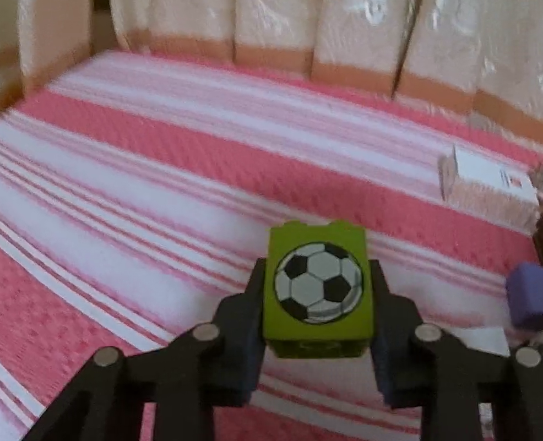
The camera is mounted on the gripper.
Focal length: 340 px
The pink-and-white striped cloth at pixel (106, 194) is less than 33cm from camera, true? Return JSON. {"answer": true}
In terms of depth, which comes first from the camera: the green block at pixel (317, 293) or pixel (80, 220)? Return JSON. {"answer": "green block at pixel (317, 293)"}
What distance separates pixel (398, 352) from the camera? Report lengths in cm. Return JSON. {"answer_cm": 7.4}
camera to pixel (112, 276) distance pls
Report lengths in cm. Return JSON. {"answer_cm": 16.0}
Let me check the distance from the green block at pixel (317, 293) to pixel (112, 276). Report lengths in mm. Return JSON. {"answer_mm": 117}
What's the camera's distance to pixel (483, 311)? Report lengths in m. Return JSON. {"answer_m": 0.158}
